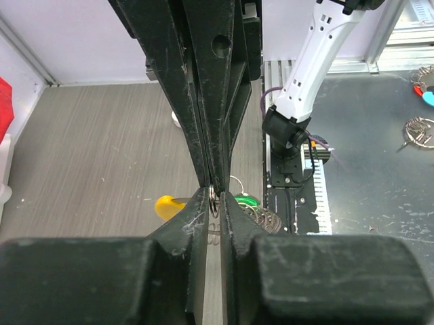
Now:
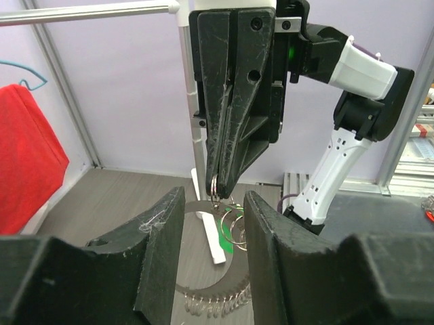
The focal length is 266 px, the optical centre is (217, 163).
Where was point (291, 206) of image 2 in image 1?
[274, 106]
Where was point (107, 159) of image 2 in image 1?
[61, 74]
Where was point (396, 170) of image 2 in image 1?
[388, 42]
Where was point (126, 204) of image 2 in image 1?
[97, 123]
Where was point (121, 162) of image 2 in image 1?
[78, 76]
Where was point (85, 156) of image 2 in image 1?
[33, 75]
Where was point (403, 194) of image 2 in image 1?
[392, 69]
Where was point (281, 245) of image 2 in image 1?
on the gripper
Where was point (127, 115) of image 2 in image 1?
[65, 14]
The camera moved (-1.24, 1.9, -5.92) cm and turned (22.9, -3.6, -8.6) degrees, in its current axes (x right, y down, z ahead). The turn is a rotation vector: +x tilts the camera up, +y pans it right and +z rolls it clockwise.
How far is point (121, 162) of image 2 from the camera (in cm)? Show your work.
In image 1: (78, 76)
Lens distortion: small
Without the rotation = (78, 76) rotated by (-22.9, 3.6, 8.6) degrees = (112, 169)
Disparity in x = 112 - 121 = -9 px, too small to triangulate
Depth ≈ 100.8 cm
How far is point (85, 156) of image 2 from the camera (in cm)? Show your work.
In image 1: (33, 75)
Lens distortion: small
Without the rotation = (33, 75) rotated by (-22.9, 3.6, 8.6) degrees = (73, 163)
Disparity in x = 73 - 85 = -12 px
Pixels from centre = 73 - 217 = -144 px
Depth = (focal length · move right - pixels from centre · move ahead) / disparity = (266 · (-1.24) - (-144) · (-5.92)) / (-12) = (-329.84 - 852.48) / (-12) = -1182.32 / (-12) = 98.5 cm
